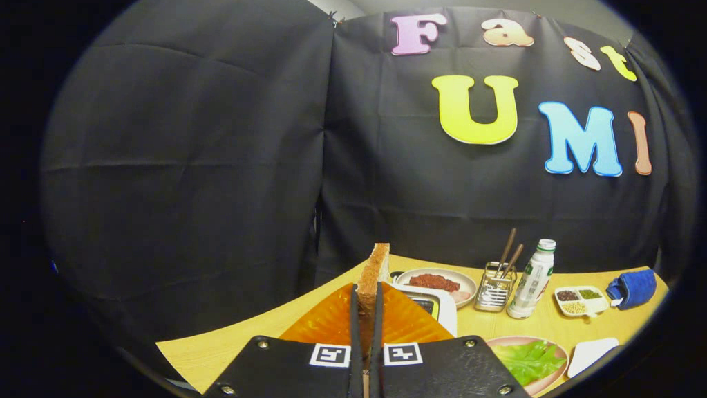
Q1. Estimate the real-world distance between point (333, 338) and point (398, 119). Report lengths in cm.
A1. 82.5

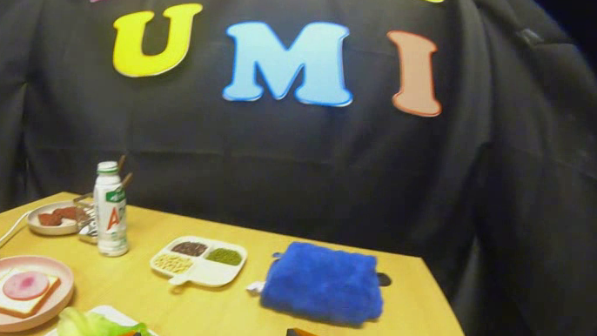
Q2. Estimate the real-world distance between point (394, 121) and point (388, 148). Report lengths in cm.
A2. 7.4

